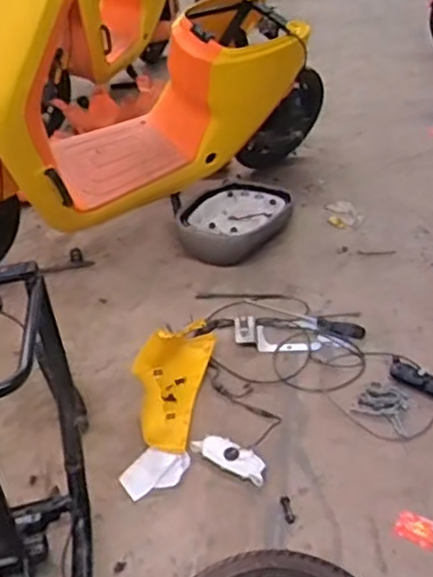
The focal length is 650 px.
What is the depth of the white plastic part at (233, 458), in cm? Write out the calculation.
Endpoints: (192, 442), (264, 477)
True size ≈ 14.8 cm
Size in the image = √((264 - 192)² + (477 - 442)²) = 80 px
Depth = focal length · true size / size in the image = 650 · 14.8 / 80 = 120.2 cm
